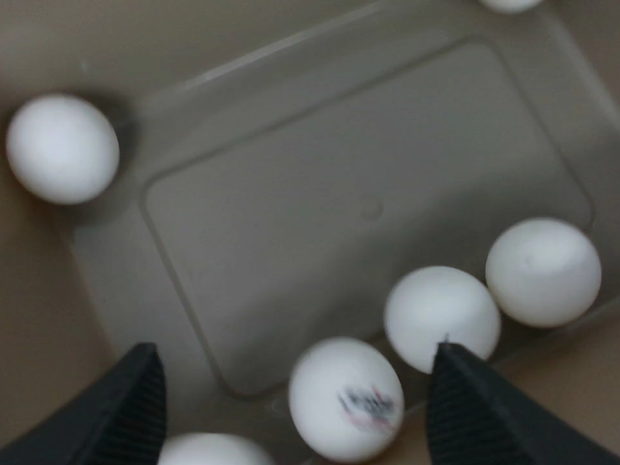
Would you say pixel (x=159, y=73) is behind the dark logo near (x=346, y=399), depth-wise, from the camera's view? yep
Would you say pixel (x=531, y=245) is behind the box floor near (x=360, y=194), depth-wise, from the camera's view? nope
Would you say pixel (x=236, y=264) is behind pixel (x=312, y=387), depth-wise, from the camera's view? yep
Would you say pixel (x=51, y=355) is behind pixel (x=155, y=145), depth-wise, from the camera's view? nope
Depth of pixel (x=106, y=217) from the viewer (meters)? Number only. 0.233
What is the Euclidean distance between the box floor near (x=360, y=194) and the dark logo near (x=346, y=399) (meters)? Number only. 0.091
